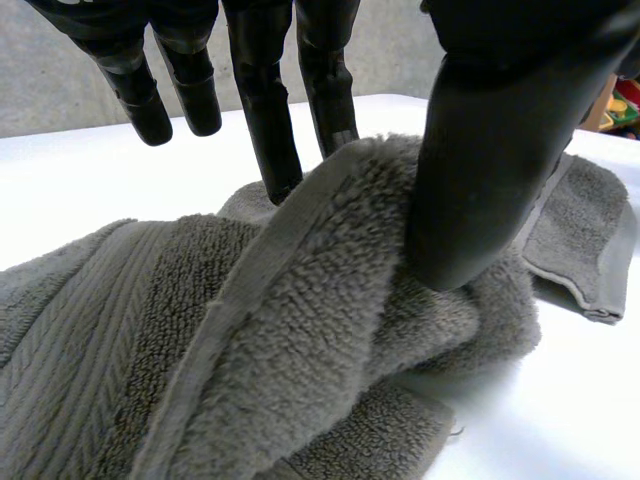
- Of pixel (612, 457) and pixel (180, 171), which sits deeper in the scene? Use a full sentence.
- Comparing how far pixel (612, 457) and pixel (180, 171) are from the camera, the farther is pixel (180, 171).
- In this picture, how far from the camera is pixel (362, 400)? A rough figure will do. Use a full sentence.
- From the lens, pixel (362, 400) is about 15 centimeters away.
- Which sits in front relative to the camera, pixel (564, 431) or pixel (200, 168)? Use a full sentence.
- Out of pixel (564, 431) and pixel (200, 168), closest to the camera is pixel (564, 431).
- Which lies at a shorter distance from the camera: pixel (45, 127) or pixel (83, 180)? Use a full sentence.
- Of pixel (45, 127) and pixel (83, 180), the shallower in depth is pixel (83, 180).
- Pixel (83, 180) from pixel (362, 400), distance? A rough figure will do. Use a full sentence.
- From pixel (83, 180) to pixel (362, 400) it is 44 centimeters.
